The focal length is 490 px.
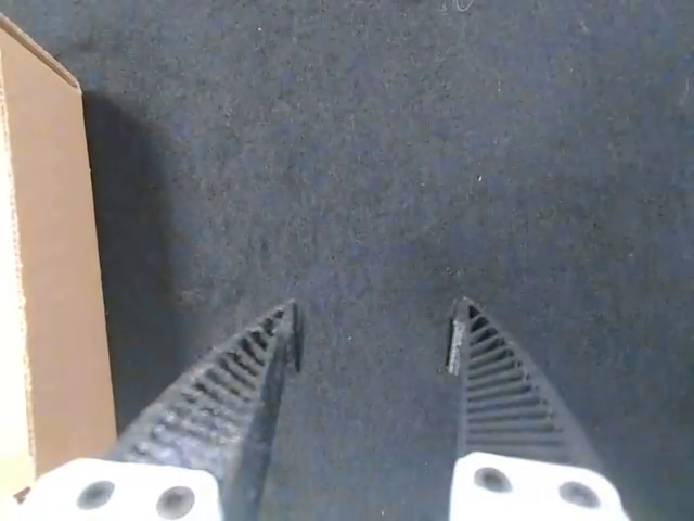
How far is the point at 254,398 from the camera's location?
95mm

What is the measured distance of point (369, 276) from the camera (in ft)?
0.615

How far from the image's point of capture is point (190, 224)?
0.196m

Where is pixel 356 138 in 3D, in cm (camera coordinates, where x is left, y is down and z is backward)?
(-0.6, -4.6, -19.6)

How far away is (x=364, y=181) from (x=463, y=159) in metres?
0.039

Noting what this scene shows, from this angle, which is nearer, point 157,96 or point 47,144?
point 47,144

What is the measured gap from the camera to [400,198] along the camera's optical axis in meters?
0.191

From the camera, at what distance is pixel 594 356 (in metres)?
0.177

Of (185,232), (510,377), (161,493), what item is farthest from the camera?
(185,232)

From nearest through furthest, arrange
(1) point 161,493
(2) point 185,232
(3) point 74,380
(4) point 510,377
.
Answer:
(1) point 161,493 → (4) point 510,377 → (3) point 74,380 → (2) point 185,232

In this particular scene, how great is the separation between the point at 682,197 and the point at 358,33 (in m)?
0.139

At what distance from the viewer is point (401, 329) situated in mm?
184

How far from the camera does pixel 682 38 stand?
0.627 ft

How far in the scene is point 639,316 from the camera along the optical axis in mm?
178

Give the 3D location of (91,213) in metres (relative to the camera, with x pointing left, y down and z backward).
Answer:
(0.099, -0.016, -0.197)

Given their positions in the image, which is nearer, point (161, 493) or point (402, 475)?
point (161, 493)

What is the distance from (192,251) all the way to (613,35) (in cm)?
18.6

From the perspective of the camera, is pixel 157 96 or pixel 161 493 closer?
pixel 161 493

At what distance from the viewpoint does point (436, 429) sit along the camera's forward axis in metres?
0.178

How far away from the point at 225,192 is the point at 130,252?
1.74 inches

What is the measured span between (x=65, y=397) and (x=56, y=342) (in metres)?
0.017

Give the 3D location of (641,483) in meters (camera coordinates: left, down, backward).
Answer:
(-0.104, 0.079, -0.170)

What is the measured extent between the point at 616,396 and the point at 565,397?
0.057 feet
